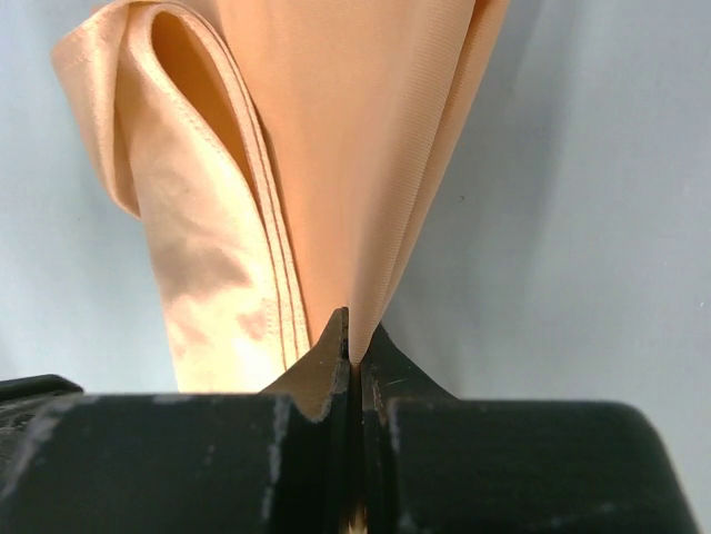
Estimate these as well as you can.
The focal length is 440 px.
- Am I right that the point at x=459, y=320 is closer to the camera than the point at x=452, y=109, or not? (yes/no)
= No.
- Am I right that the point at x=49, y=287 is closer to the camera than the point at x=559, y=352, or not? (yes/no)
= No.
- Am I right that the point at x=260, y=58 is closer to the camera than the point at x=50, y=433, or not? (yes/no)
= No.
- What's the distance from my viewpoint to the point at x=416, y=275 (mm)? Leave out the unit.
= 159
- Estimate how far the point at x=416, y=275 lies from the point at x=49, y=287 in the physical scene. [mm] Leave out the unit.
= 252
